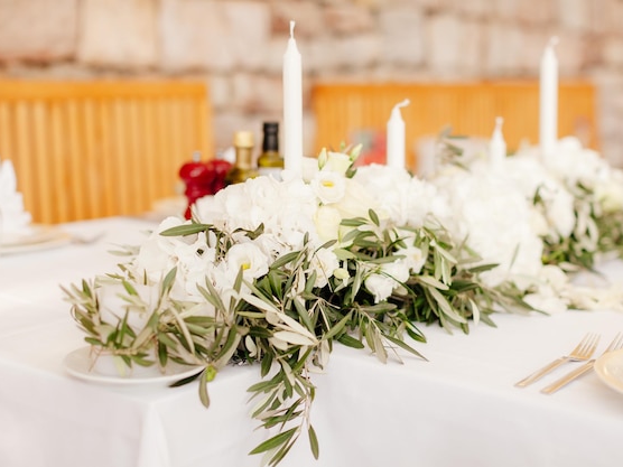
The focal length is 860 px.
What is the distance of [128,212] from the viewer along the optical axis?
2944 millimetres

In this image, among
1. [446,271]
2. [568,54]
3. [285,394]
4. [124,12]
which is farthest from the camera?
[568,54]

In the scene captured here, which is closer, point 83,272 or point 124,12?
point 83,272

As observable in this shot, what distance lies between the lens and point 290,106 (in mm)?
1079

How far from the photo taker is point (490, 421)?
2.76ft

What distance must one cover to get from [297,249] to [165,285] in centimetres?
16

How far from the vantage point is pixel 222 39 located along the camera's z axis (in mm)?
3211

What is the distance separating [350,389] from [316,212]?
0.66 ft

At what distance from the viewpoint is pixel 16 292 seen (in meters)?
1.27

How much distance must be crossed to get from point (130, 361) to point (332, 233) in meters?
0.27

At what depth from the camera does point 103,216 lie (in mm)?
2876

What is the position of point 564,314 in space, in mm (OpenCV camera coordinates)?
(338, 108, 1145)

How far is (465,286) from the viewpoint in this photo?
109cm

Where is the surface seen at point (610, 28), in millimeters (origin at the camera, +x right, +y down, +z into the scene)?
(1889, -1297, 5420)

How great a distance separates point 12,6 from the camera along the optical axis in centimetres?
253

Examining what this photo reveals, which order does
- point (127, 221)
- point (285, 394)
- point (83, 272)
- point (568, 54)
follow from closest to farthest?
point (285, 394) < point (83, 272) < point (127, 221) < point (568, 54)

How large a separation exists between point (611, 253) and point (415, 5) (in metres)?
2.69

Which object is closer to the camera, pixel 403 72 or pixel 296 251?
pixel 296 251

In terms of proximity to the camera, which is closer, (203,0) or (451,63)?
(203,0)

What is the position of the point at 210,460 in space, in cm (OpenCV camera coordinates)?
(-10, 23, 88)

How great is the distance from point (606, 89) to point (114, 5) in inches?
142

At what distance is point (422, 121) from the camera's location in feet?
13.4

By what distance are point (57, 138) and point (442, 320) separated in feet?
6.41
